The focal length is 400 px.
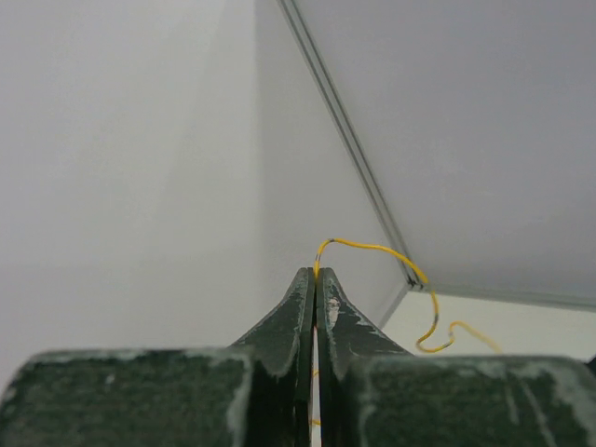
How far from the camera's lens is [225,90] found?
0.777m

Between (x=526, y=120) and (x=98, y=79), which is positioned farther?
(x=526, y=120)

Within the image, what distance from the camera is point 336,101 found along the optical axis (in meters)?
0.943

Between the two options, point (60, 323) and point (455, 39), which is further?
point (455, 39)

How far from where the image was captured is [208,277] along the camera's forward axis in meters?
0.744

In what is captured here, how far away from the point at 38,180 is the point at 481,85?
74.1 centimetres

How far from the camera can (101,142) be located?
63.4 cm

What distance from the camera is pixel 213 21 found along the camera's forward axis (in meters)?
0.763

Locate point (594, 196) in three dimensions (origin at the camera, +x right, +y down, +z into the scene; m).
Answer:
(0.546, -0.049, 0.703)

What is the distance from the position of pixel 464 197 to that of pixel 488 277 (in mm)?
230

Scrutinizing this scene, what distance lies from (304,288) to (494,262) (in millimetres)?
938

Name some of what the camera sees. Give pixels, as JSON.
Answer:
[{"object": "yellow cable", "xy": [389, 250]}]

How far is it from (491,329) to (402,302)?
257 mm

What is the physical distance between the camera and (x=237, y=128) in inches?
31.09

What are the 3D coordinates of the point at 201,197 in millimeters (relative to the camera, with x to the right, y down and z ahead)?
(-173, -46, 741)

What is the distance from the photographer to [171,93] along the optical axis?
709 millimetres

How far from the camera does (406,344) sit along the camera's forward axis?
3.033ft

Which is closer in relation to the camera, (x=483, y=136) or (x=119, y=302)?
(x=119, y=302)
